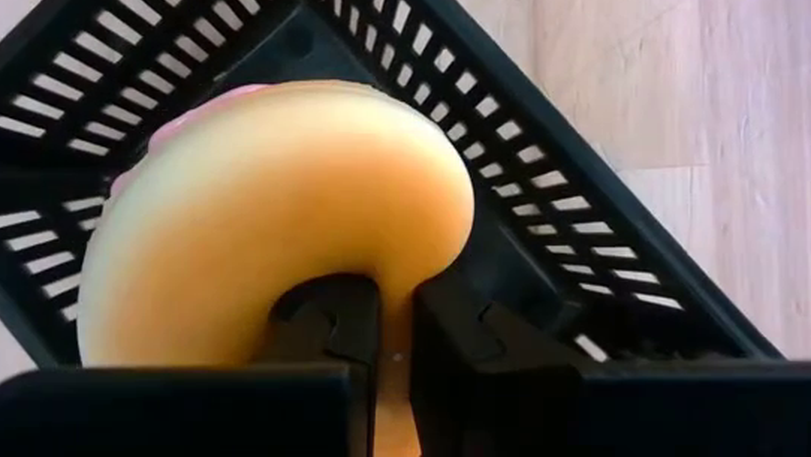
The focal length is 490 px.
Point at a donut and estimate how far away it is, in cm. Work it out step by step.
Position in the image: (300, 185)
Edges: (114, 191), (417, 284)
Size in pixels = √((417 − 114)² + (284 − 191)²) = 317 px
Real size ≈ 5.5 cm
Distance from the camera = focal length × real size ÷ size in pixels = 490 × 5.5 ÷ 317 = 8.5 cm
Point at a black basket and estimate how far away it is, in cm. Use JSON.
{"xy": [207, 6], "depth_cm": 12.9}
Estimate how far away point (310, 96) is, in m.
0.08
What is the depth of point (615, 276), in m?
0.12
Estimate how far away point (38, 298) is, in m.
0.12
